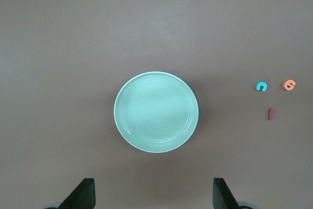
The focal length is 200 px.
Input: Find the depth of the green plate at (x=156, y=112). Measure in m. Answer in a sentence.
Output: Along the camera's viewing axis, the green plate at (x=156, y=112) is 0.489 m out.
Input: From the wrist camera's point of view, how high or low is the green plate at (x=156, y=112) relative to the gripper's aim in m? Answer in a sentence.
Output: Aligning the fingers with the green plate at (x=156, y=112), as seen in the wrist camera, takes a vertical move of 0.020 m up.
